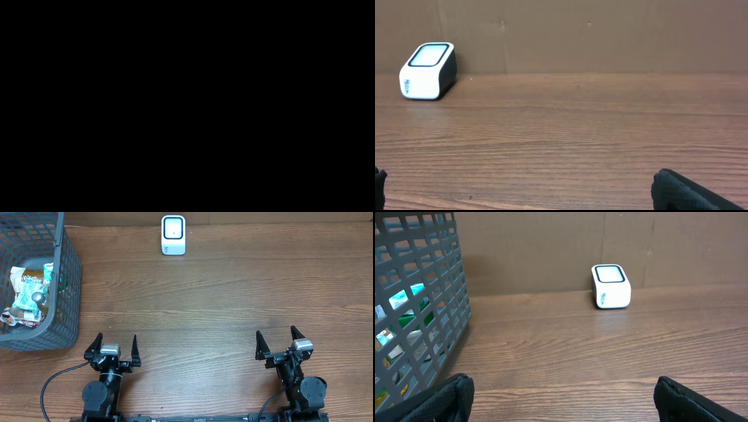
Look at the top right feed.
the scanner at pixel (427, 71) depth	538mm
width of the scanner at pixel (427, 71) in scene	117mm
